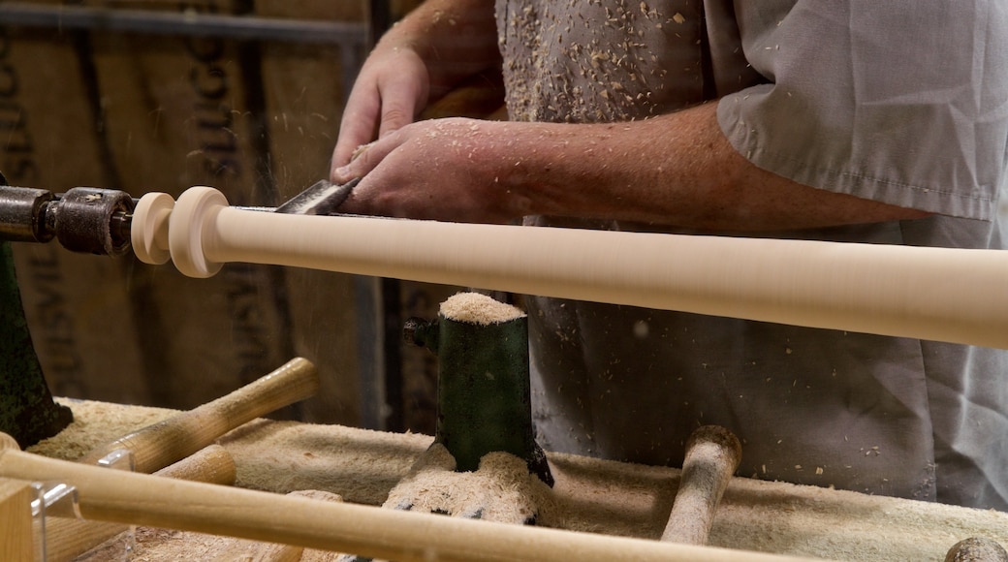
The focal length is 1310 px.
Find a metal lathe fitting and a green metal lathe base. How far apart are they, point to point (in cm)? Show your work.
Metal lathe fitting: pixel (92, 221), depth ~ 72.1 cm
Green metal lathe base: pixel (482, 390), depth ~ 76.6 cm
Gap across the image ~ 23.5 cm
Depth gap = 76.6 - 72.1 = 4.5 cm
Total distance = sqrt(gap across the image**2 + depth gap**2) = sqrt(23.5**2 + 4.5**2) = 23.9 cm
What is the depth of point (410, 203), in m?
0.80
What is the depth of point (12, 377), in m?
0.85
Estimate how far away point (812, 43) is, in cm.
70.1
